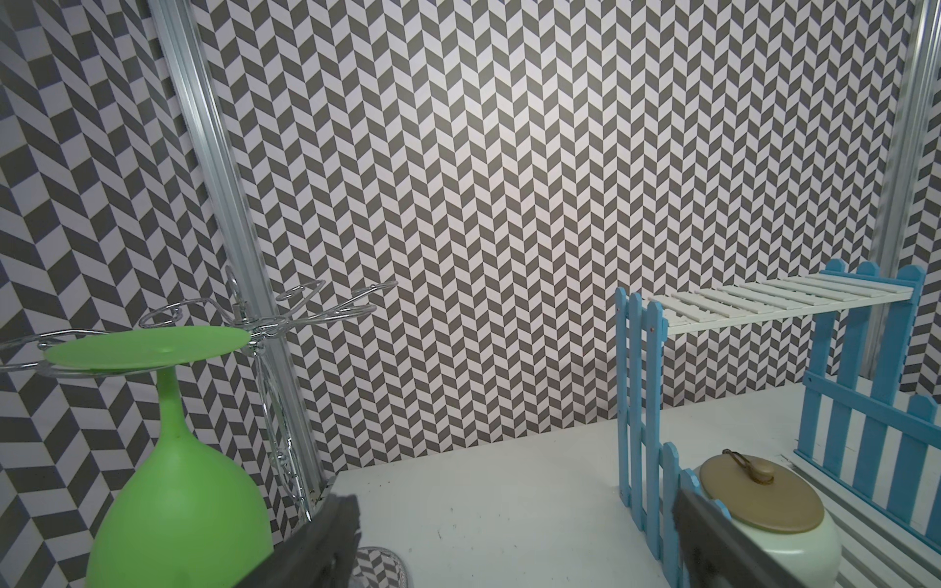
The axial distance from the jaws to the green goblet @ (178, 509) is 56mm.
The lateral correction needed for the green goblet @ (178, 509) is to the left.
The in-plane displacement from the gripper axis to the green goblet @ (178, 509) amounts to 179mm to the left and 87mm down.
